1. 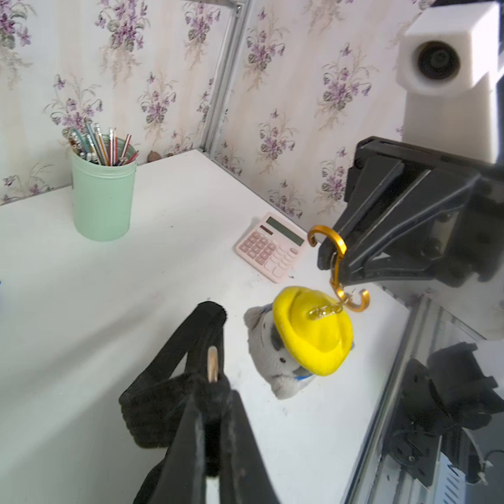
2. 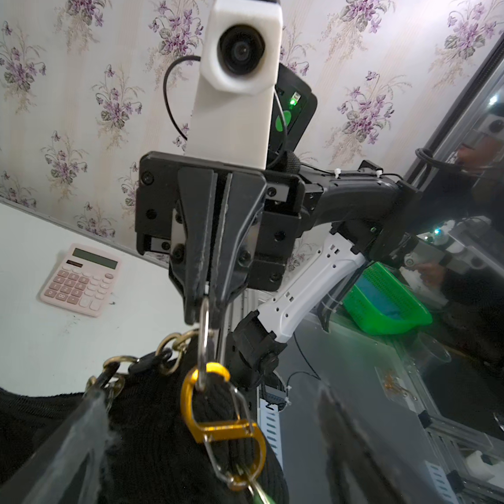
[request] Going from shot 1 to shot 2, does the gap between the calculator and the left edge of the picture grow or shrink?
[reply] Shrink
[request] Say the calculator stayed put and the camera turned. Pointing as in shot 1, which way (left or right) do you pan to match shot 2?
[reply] Right
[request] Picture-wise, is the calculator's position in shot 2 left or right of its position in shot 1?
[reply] Left
